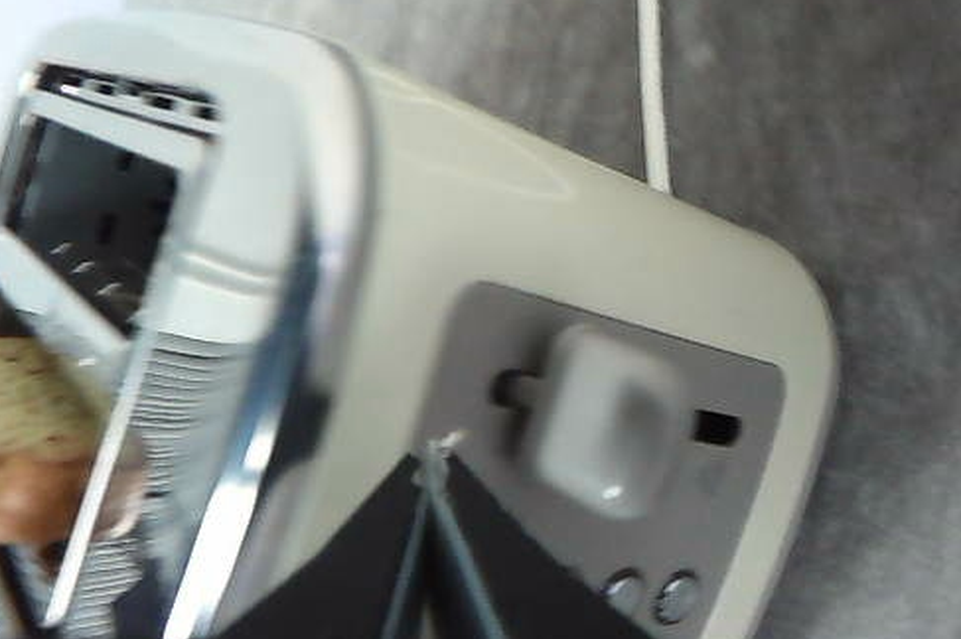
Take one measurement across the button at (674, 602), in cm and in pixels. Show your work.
True span ≈ 1.4 cm
Endpoints: (661, 623), (694, 573)
Span in pixels = √((694 - 661)² + (623 - 573)²) = 60 px
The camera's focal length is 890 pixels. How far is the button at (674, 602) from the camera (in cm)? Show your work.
Distance = focal length × true span / span in pixels = 890 × 1.4 / 60 = 20.8 cm
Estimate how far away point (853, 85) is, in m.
0.271
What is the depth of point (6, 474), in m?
0.206
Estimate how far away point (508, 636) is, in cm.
8.2
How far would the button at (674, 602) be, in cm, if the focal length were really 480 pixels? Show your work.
Distance = focal length × true span / span in pixels = 480 × 1.4 / 60 = 11.2 cm
